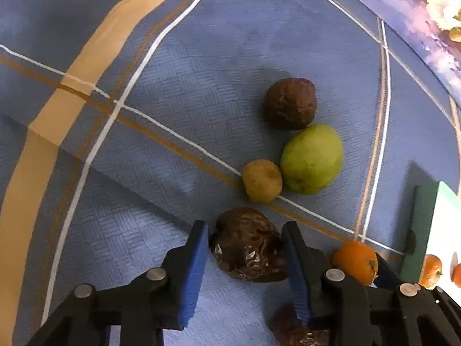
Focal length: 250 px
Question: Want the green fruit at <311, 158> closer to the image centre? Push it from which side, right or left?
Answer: Right.

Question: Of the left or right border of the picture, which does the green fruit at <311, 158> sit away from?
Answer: Left.

